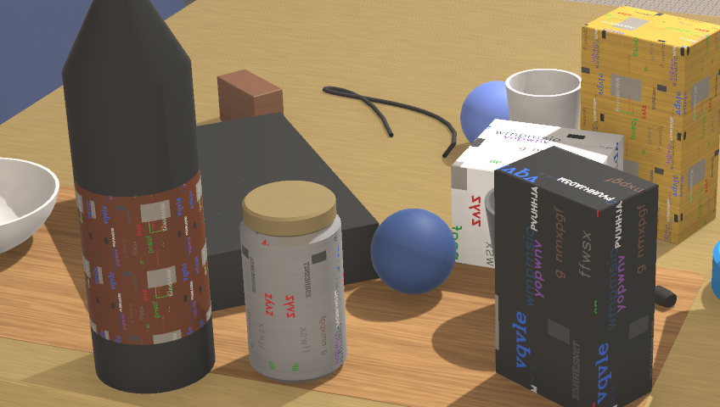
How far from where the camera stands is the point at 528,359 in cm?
128.6

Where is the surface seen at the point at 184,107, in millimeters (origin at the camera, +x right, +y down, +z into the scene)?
(-119, -65, 1245)

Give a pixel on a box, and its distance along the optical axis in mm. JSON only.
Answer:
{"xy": [575, 279], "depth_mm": 1223}

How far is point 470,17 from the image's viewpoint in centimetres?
202.0

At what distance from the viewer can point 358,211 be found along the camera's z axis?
145.9 centimetres

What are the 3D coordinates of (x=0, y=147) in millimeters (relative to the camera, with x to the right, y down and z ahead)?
(-339, -52, 1734)

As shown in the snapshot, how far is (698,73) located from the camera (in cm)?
144.9

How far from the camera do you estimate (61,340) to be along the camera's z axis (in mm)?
1388

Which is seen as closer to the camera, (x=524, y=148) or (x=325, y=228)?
(x=325, y=228)

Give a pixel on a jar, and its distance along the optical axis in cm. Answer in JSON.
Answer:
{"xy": [293, 281], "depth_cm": 127.5}

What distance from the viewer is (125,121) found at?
4.012ft

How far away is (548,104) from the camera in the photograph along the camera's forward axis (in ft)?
5.033

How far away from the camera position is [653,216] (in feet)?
4.024

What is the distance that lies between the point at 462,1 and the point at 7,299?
79.4 cm

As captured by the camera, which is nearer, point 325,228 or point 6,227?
point 325,228

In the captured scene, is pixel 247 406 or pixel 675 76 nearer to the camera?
pixel 247 406

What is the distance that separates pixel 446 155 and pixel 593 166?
436 mm

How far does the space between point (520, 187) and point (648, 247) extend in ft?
0.310

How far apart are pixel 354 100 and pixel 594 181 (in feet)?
2.001
